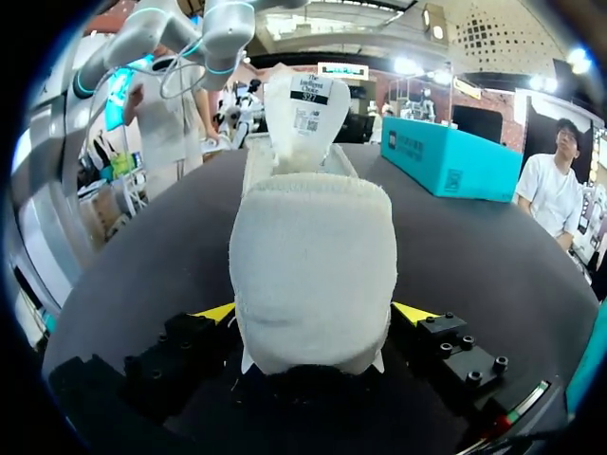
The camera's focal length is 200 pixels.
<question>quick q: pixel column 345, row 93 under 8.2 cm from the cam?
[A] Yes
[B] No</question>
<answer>B</answer>
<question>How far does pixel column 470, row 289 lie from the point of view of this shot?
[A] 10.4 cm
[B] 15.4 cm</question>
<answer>B</answer>
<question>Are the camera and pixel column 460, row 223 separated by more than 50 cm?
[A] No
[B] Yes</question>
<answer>A</answer>
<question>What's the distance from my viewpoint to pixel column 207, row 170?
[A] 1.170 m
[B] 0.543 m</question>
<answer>B</answer>
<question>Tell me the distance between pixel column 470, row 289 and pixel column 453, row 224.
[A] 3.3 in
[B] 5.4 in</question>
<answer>B</answer>
